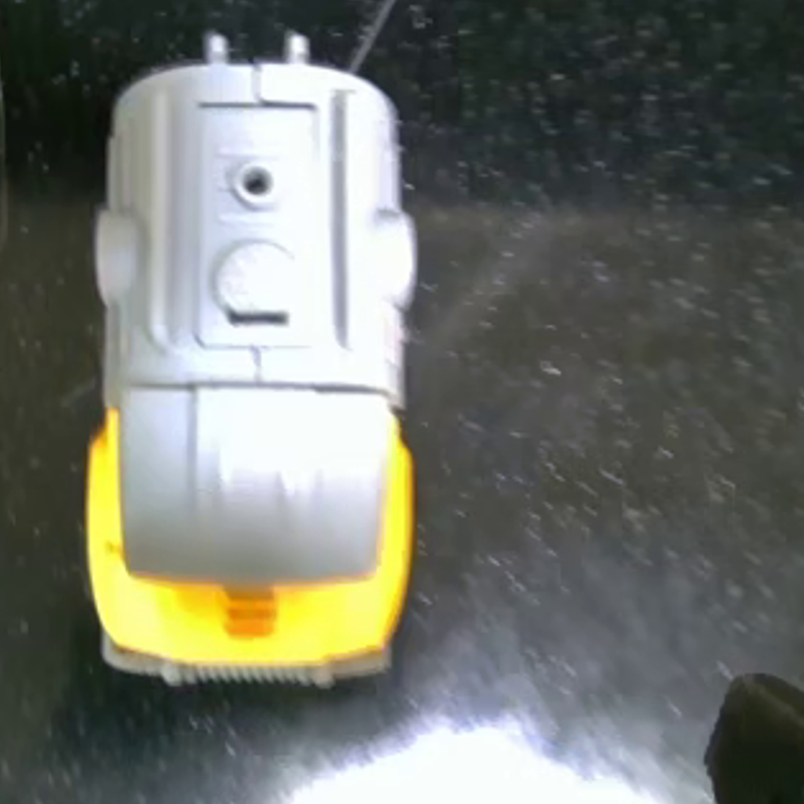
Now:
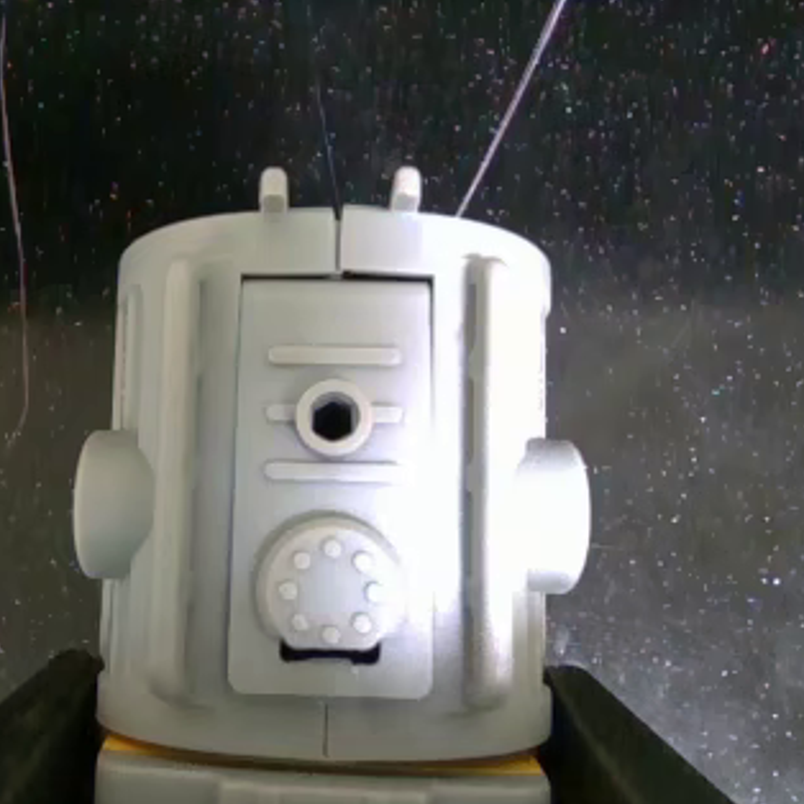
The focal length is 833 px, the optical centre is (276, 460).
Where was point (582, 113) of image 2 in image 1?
[429, 29]
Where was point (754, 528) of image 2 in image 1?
[540, 333]
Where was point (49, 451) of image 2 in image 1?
[22, 262]
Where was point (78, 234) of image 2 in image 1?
[46, 101]
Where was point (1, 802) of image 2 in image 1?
on the gripper
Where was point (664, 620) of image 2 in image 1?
[473, 396]
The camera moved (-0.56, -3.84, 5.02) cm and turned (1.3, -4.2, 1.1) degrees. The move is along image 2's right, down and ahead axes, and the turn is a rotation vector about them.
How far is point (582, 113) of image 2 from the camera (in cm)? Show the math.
Same point in image 1: (429, 29)
Lens distortion: small
Corrected for the turn = (429, 29) rotated by (-1.3, 4.2, -1.1) degrees = (483, 43)
Shift in x = 483 - 582 = -99 px
Pixels from centre = 483 - 276 = 207 px
Depth = (focal length · move right - pixels from centre · move ahead) / shift = (833 · (-0.56) - 207 · 5.02) / (-99) = (-466.48 - 1039.14) / (-99) = -1505.62 / (-99) = 15.2 cm
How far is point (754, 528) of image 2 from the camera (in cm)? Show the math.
Same point in image 1: (540, 333)
Lens distortion: small
Corrected for the turn = (540, 333) rotated by (-1.3, 4.2, -1.1) degrees = (606, 343)
Shift in y = 343 - 528 = -185 px
Pixels from centre = 343 - 460 = -117 px
Depth = (focal length · move down - pixels from centre · move ahead) / shift = (833 · (-3.84) - (-117) · 5.02) / (-185) = (-3198.72 - (-587.34)) / (-185) = -2611.38 / (-185) = 14.1 cm
